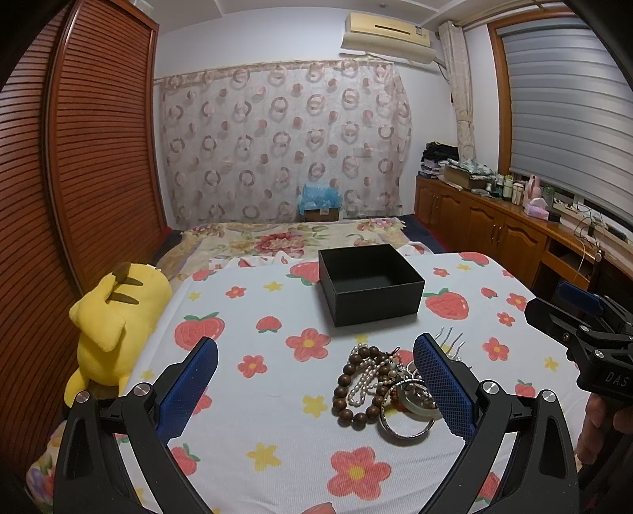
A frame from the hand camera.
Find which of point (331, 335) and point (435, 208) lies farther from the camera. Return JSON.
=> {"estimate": "point (435, 208)"}
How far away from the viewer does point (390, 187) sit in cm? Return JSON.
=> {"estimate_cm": 217}
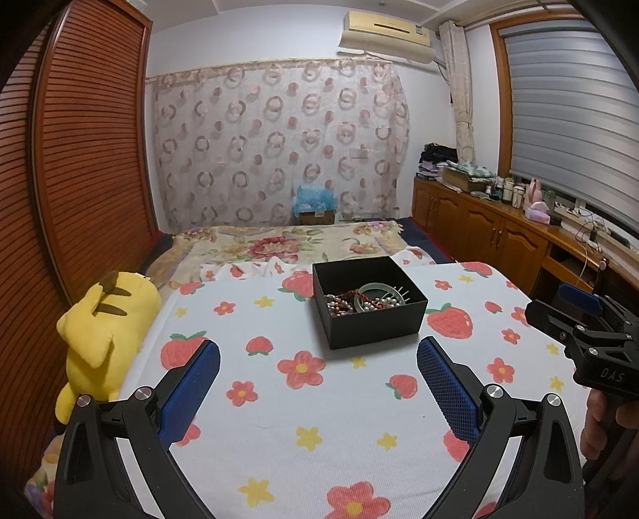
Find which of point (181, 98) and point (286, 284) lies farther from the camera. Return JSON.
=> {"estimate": "point (181, 98)"}
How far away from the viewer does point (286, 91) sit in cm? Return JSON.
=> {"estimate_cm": 166}
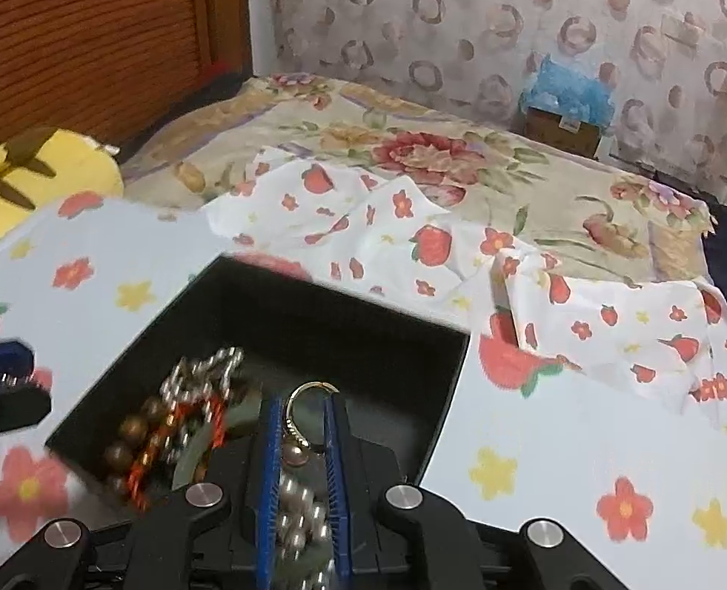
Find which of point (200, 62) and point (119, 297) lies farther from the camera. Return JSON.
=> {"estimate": "point (200, 62)"}
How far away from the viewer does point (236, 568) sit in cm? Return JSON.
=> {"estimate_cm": 7}
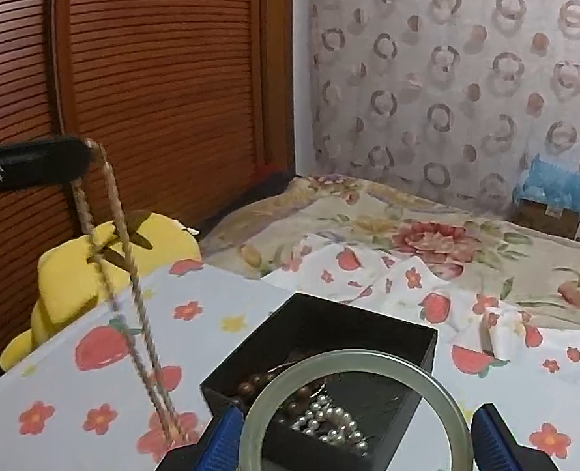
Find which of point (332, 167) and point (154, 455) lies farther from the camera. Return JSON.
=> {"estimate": "point (332, 167)"}
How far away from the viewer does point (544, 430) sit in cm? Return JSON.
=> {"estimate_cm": 24}
